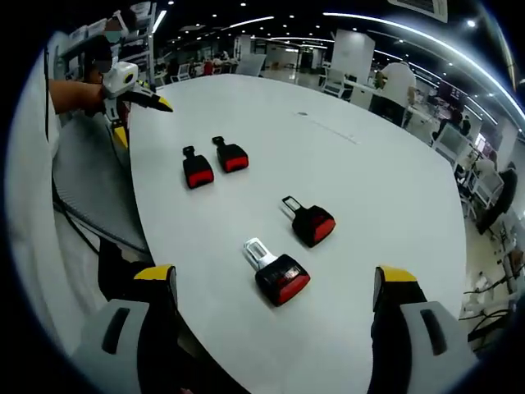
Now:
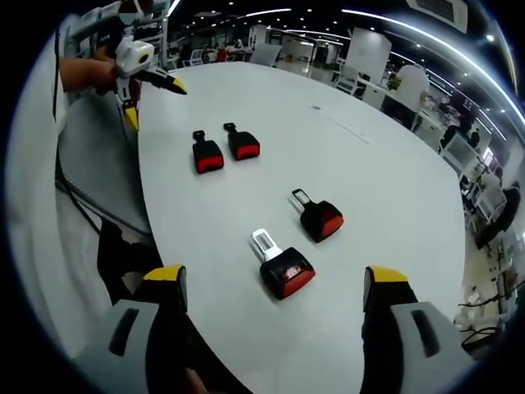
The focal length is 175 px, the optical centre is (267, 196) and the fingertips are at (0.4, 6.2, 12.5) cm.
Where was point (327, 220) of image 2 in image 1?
[319, 224]
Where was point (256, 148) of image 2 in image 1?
[245, 160]
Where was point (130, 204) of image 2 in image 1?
[126, 223]
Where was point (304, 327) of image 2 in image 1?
[304, 331]
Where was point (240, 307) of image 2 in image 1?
[239, 315]
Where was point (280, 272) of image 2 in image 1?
[274, 278]
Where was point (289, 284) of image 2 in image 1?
[285, 290]
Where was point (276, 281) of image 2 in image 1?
[271, 288]
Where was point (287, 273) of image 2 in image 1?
[282, 280]
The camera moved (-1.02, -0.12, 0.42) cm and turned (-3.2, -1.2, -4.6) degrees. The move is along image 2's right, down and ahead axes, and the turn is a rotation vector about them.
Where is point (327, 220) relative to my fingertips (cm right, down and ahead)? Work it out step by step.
Same point in image 1: (319, 224)
Lens distortion: small
With the camera's turn undone = (319, 224) rotated by (3.2, 1.2, 4.6) degrees = (321, 218)
Shift in x = 321 - 327 = -6 px, too small to triangulate
Depth ≈ 23.3 cm
Right of the camera ≈ 8.4 cm
Down from the camera ≈ 3.3 cm
From the fingertips = (right, down, depth) - fingertips = (8.4, 3.3, 23.3) - (0.4, 6.2, 12.5) = (8.0, -2.9, 10.8) cm
Would closing now pinch that exact spot? no
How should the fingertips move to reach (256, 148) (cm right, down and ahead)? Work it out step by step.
Same point in image 1: (245, 160)
Lens distortion: small
With the camera's turn undone = (245, 160) rotated by (3.2, 1.2, 4.6) degrees = (252, 148)
Shift in x = 252 - 256 = -4 px, too small to triangulate
Depth ≈ 34.0 cm
Right of the camera ≈ -2.3 cm
Down from the camera ≈ -9.6 cm
From the fingertips = (right, down, depth) - fingertips = (-2.3, -9.6, 34.0) - (0.4, 6.2, 12.5) = (-2.7, -15.8, 21.5) cm
Would closing now pinch that exact spot? no
